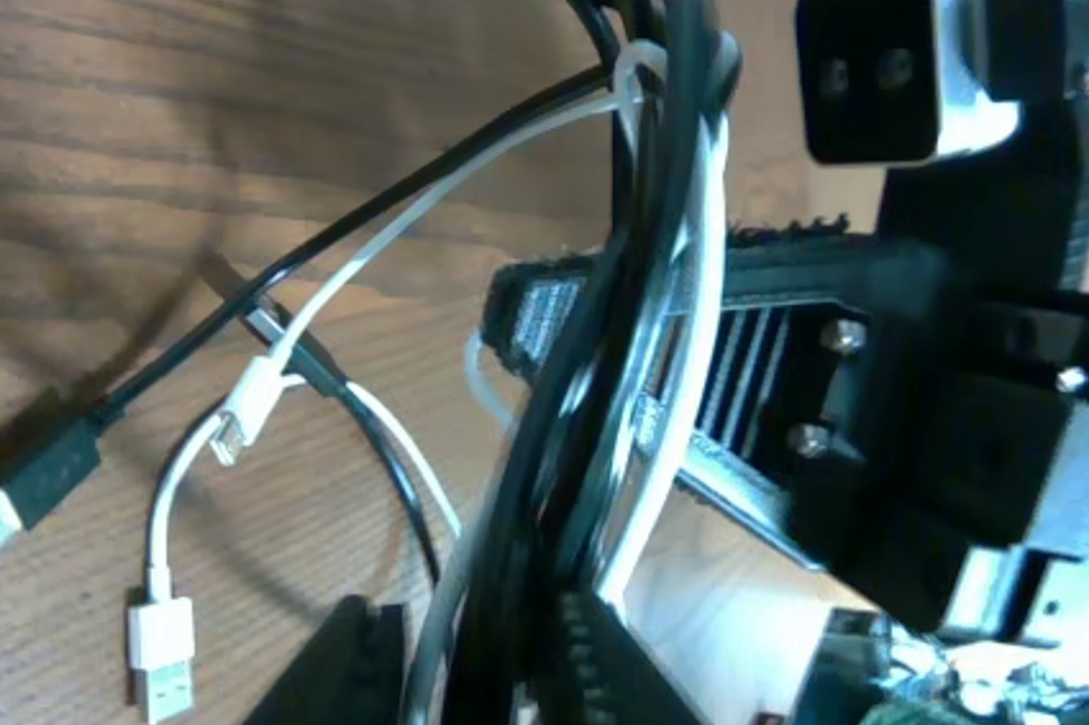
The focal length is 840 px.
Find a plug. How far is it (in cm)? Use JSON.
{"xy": [157, 618], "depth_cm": 19.5}
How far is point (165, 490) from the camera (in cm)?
19.9
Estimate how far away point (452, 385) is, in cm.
30.8
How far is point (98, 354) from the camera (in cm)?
18.7
